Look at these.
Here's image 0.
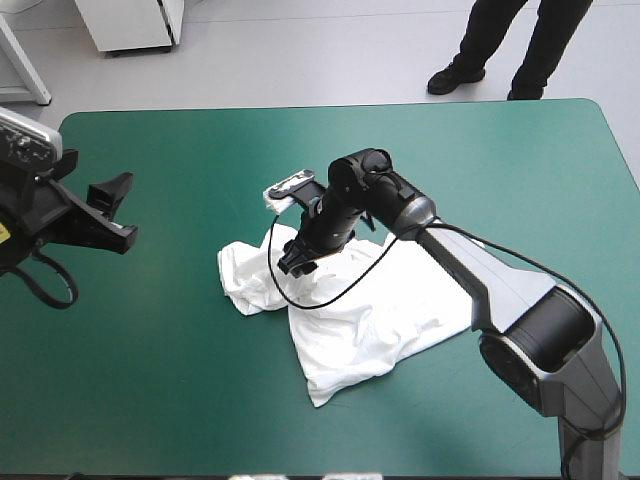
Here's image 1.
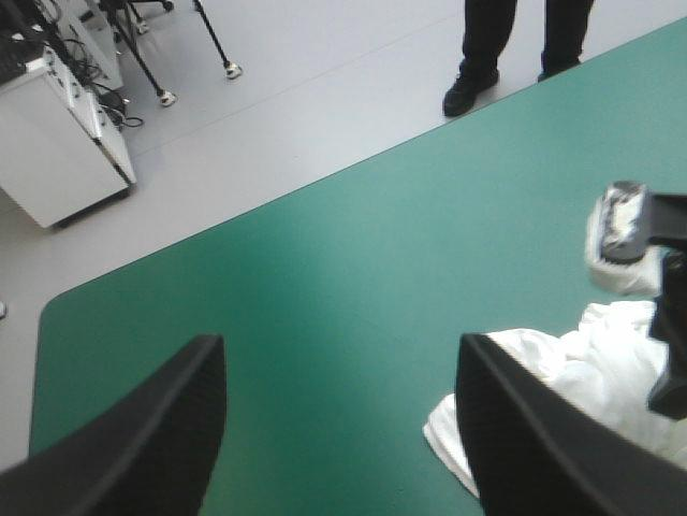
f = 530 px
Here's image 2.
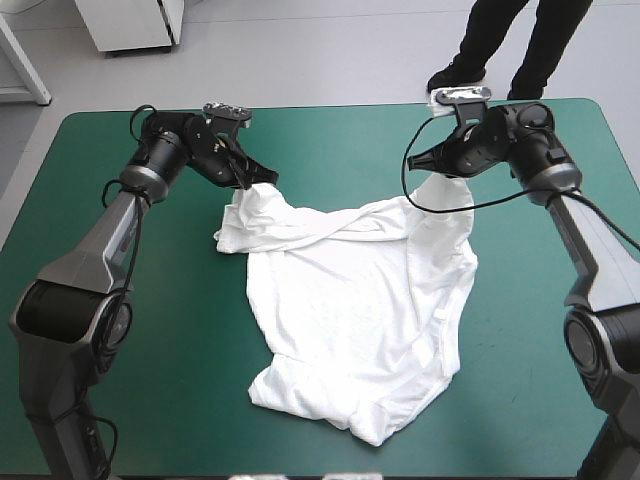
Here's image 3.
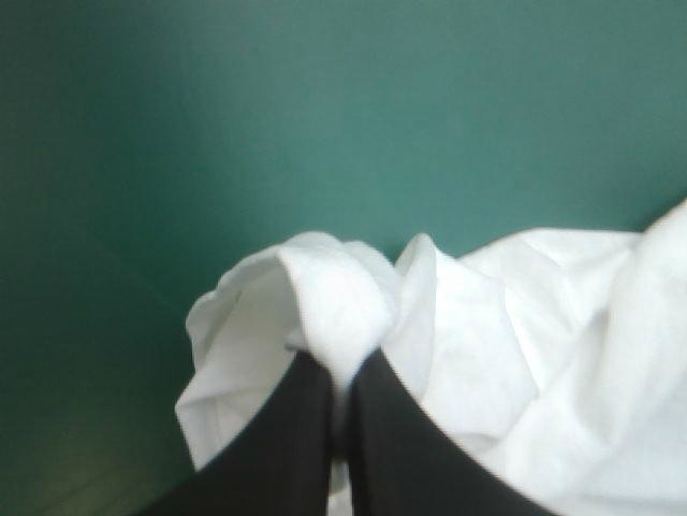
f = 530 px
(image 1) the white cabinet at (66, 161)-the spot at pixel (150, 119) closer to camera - the white cabinet at (66, 161)
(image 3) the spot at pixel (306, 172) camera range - 0.24 metres
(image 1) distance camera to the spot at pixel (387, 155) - 0.76 metres
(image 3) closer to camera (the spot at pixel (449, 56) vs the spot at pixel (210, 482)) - the spot at pixel (210, 482)
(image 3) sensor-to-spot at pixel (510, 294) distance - 0.24 metres
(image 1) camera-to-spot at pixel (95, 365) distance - 0.65 metres
